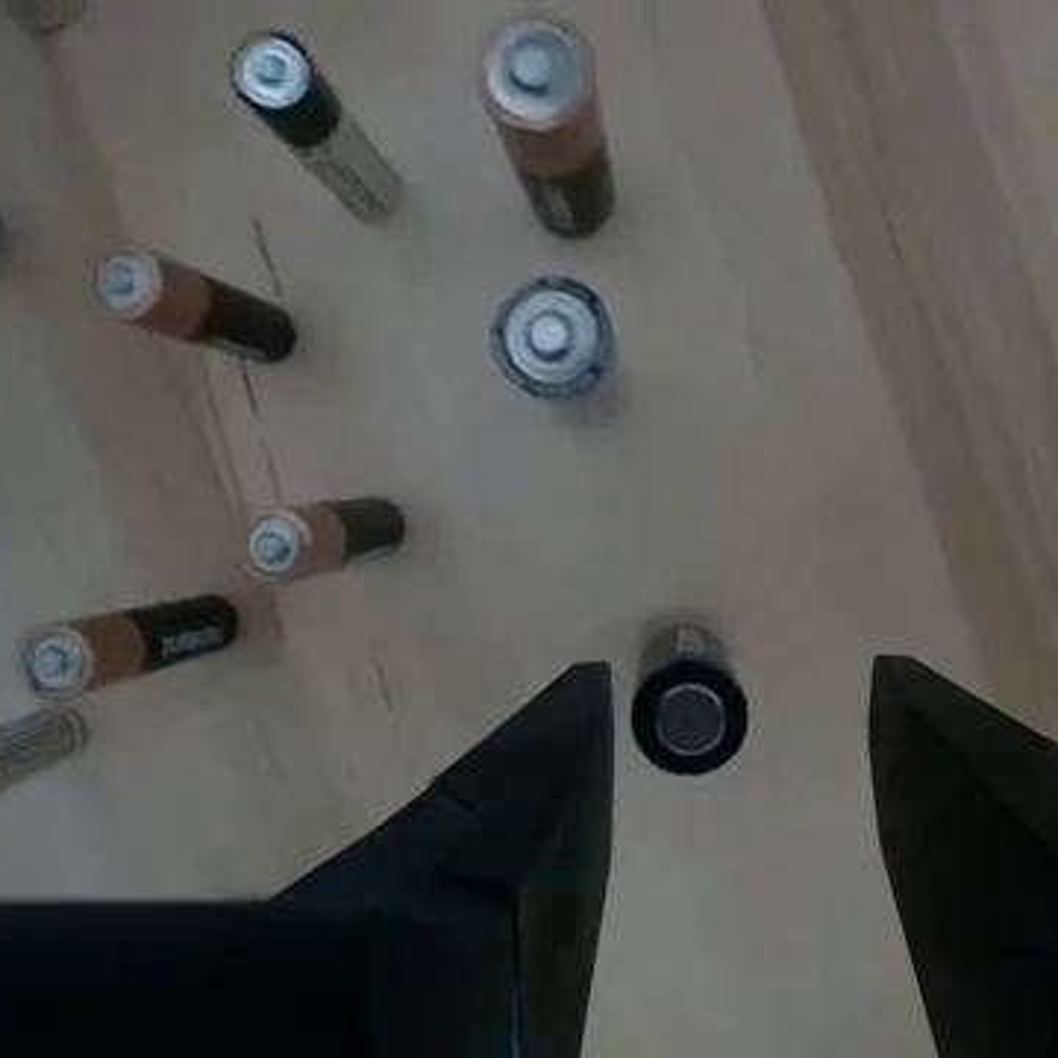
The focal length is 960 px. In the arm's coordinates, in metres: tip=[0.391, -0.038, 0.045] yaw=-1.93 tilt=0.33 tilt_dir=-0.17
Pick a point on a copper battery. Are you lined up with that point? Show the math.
Copper battery: pixel (536, 63)
Spot straight below the gripper: (722, 698)
Gap right in the image: about -0.021 m
Gap up in the image: about 0.072 m
Image right, in the arm's axes = (cos(yaw), sin(yaw)) = (cos(-1.93), sin(-1.93)) = (-0.352, -0.936)
Image up, in the arm's axes = (-sin(yaw), cos(yaw)) = (0.936, -0.352)
Move = gap right * image right + gap up * image up = -0.021 * (-0.352, -0.936) + 0.072 * (0.936, -0.352) = (0.075, -0.006) m
Target = tip + move = (0.391, -0.038) + (0.075, -0.006) = (0.466, -0.044) m
Length of the move = sqrt(0.075^2 + (-0.006)^2) = 0.075 m
Lined up (within 0.02 m)? 0.075 >= 0.02, so no
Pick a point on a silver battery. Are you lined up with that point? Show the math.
Silver battery: pixel (553, 339)
Spot straight below the gripper: (722, 698)
Gap right in the image: about -0.019 m
Gap up in the image: about 0.041 m
Image right, in the arm's axes = (cos(yaw), sin(yaw)) = (cos(-1.93), sin(-1.93)) = (-0.352, -0.936)
Image up, in the arm's axes = (-sin(yaw), cos(yaw)) = (0.936, -0.352)
Move = gap right * image right + gap up * image up = -0.019 * (-0.352, -0.936) + 0.041 * (0.936, -0.352) = (0.045, 0.003) m
Target = tip + move = (0.391, -0.038) + (0.045, 0.003) = (0.436, -0.035) m
Length of the move = sqrt(0.045^2 + 0.003^2) = 0.045 m
Lined up (within 0.02 m)? 0.045 >= 0.02, so no
